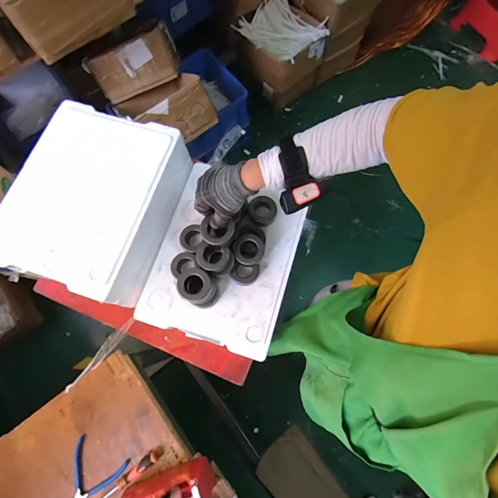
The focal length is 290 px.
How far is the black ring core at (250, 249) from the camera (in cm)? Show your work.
Edges: (248, 233), (248, 266)
True size: about 6.4 cm
Apparent size = 266 - 233 = 33 px
Distance = focal length * true size / apparent size = 290 * 6.4 / 33 = 56.2 cm
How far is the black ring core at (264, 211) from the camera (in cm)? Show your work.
Edges: (262, 195), (262, 226)
True size: about 6.7 cm
Apparent size = 226 - 195 = 31 px
Distance = focal length * true size / apparent size = 290 * 6.7 / 31 = 62.7 cm
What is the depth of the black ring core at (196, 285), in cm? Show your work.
Edges: (176, 285), (212, 285)
True size: about 6.6 cm
Apparent size = 212 - 176 = 36 px
Distance = focal length * true size / apparent size = 290 * 6.6 / 36 = 53.2 cm
